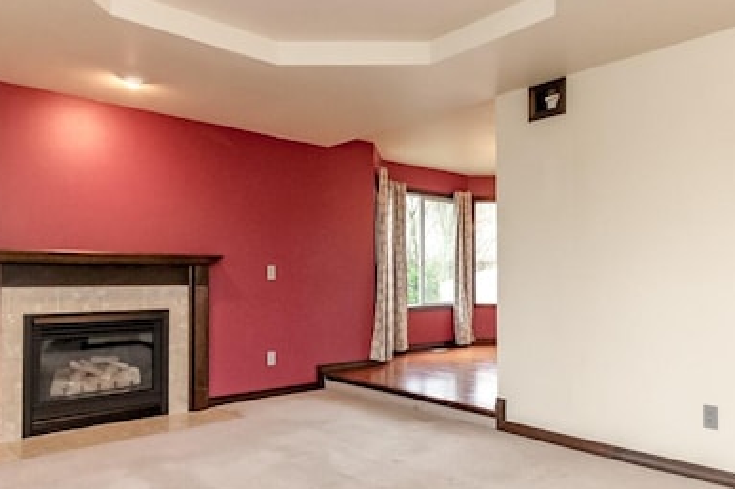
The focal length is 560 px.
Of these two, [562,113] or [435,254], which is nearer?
[562,113]

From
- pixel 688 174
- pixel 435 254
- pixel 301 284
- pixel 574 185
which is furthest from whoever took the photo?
pixel 435 254

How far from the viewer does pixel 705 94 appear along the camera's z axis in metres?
2.86

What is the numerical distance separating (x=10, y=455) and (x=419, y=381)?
2946 mm

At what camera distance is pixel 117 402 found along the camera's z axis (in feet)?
14.7

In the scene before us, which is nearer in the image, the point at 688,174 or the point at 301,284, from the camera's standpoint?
the point at 688,174

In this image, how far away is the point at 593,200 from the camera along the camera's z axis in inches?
132

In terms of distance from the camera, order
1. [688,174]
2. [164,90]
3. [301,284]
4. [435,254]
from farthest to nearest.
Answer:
[435,254]
[301,284]
[164,90]
[688,174]

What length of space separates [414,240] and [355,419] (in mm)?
3368

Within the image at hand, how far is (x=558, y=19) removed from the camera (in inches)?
111

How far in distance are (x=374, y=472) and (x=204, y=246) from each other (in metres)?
2.68

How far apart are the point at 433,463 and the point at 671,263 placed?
69.9 inches

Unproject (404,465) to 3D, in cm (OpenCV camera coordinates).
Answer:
(22, 127, 311)

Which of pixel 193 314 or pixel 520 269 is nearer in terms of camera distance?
pixel 520 269

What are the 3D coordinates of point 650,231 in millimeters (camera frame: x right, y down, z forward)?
(1637, -77, 3058)

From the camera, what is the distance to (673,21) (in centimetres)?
275

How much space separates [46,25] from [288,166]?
2.46 meters

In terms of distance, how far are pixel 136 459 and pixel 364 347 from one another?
2.85 metres

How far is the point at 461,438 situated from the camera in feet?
11.8

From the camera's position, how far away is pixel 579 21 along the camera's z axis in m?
2.83

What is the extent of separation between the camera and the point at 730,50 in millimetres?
2767

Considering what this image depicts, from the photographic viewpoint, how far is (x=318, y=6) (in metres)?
3.17

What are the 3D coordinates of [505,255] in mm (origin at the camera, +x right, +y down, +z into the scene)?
(981, 86, 3845)
